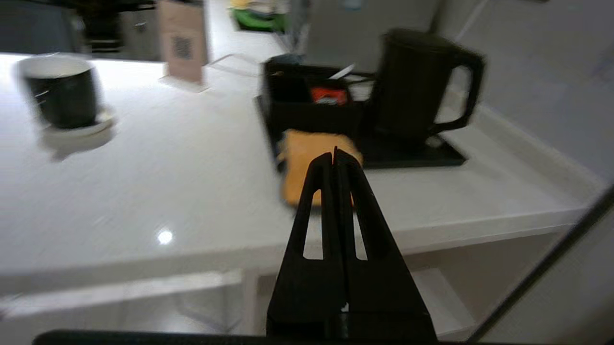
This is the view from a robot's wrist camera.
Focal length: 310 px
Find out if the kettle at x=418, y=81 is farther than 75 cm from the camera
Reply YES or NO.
NO
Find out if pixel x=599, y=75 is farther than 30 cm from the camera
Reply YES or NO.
YES
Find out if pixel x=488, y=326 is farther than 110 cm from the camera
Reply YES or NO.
NO
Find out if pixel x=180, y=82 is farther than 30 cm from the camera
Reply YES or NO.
YES
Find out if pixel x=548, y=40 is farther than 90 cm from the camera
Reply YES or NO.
NO
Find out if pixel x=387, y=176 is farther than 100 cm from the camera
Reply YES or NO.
NO
